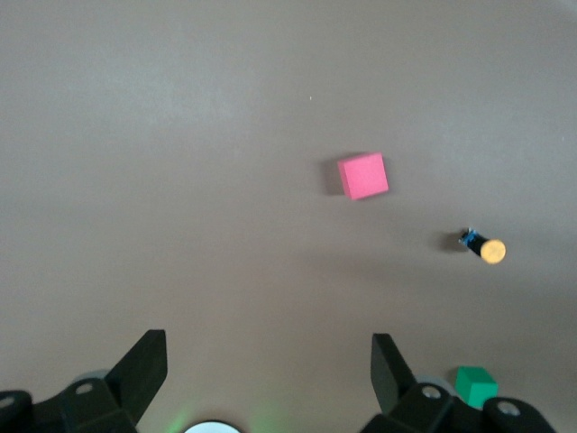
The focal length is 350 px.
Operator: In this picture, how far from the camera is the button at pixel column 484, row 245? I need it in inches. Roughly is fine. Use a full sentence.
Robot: In camera coordinates, the button at pixel column 484, row 245 has a depth of 21 in.
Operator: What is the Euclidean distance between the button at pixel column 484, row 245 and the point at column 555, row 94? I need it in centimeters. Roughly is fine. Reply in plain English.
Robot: Straight-line distance, the button at pixel column 484, row 245 to the point at column 555, row 94: 28 cm.
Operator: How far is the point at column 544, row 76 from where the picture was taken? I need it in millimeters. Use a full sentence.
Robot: The point at column 544, row 76 lies at roughly 567 mm from the camera.
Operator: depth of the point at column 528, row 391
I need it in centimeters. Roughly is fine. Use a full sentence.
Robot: The range from the camera to the point at column 528, row 391 is 69 cm.
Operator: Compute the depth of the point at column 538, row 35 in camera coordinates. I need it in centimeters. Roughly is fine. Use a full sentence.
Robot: The distance from the camera to the point at column 538, row 35 is 55 cm.
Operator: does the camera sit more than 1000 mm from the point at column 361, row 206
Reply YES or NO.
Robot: NO
